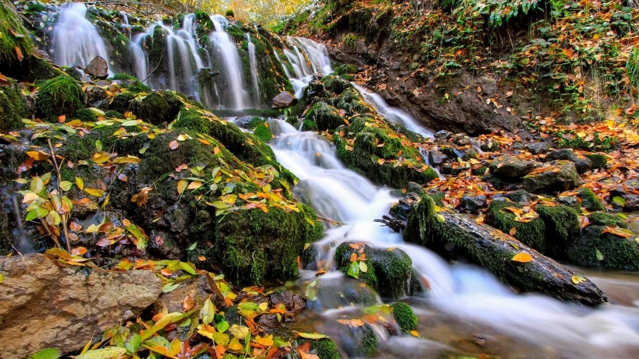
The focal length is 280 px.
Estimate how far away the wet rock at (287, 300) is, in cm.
251.4
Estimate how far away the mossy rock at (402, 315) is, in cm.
249.4
